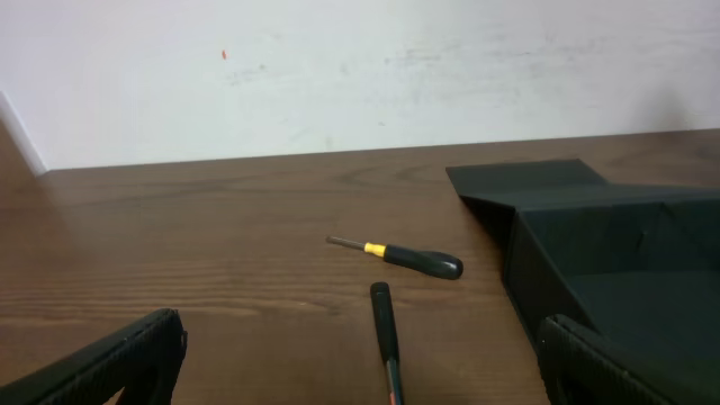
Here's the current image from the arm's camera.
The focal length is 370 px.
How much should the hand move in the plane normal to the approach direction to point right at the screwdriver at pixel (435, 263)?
Right by 6.9 cm and down by 13.1 cm

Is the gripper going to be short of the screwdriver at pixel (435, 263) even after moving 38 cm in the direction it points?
No

